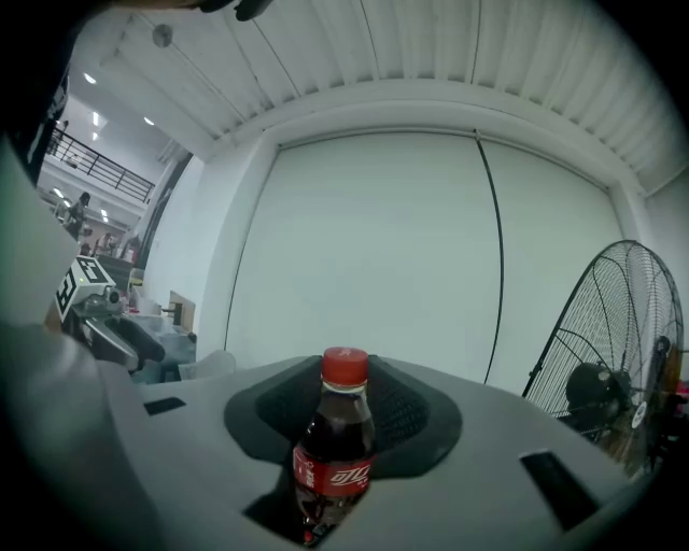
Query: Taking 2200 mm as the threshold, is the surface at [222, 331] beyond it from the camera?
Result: no
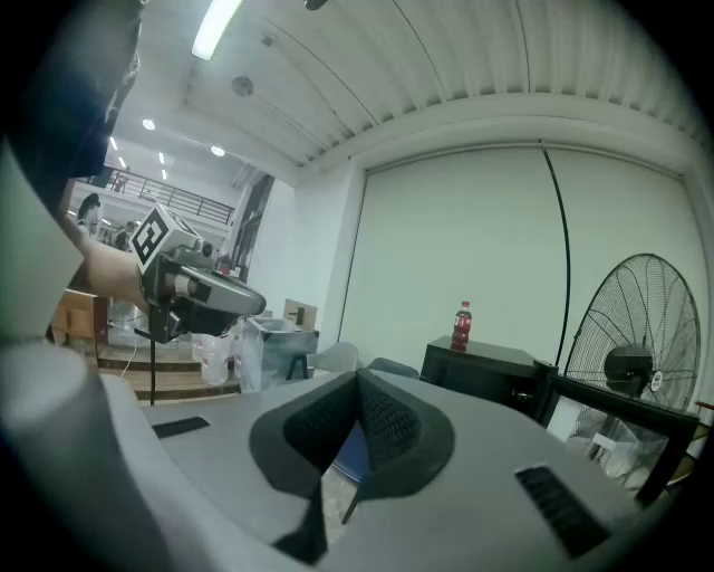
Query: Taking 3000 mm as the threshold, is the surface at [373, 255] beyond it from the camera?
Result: no
